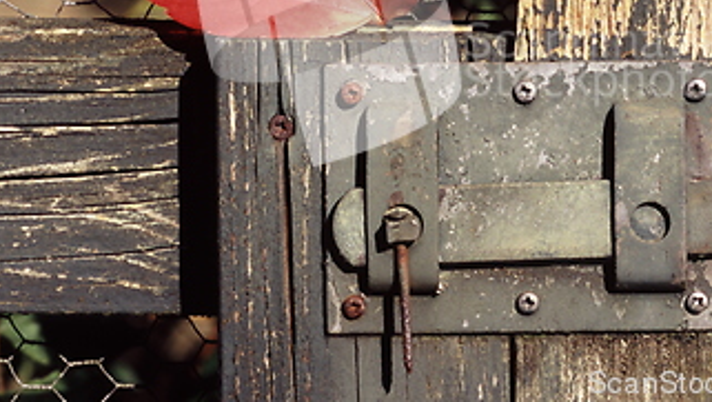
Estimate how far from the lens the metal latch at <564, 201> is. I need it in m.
0.492
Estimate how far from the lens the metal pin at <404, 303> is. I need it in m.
0.477
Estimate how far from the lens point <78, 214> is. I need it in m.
0.512
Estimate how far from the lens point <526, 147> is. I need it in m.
0.499
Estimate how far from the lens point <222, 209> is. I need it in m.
0.496
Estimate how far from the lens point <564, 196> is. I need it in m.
0.492
